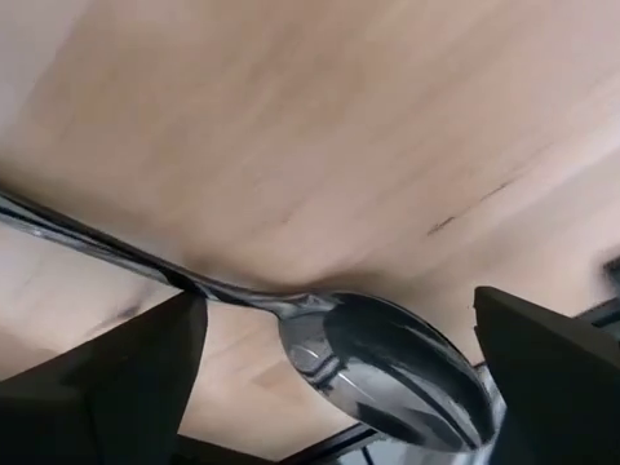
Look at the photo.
Estimate depth: the point at (10, 36). (Unit: cm) Leave out the unit. 7.0
camera to the point at (165, 342) distance pls
(Unit: cm) Leave out the unit. 8.0
Guess how far the point at (517, 38) is from the lens. (Unit: cm) Leave out the unit. 8.1
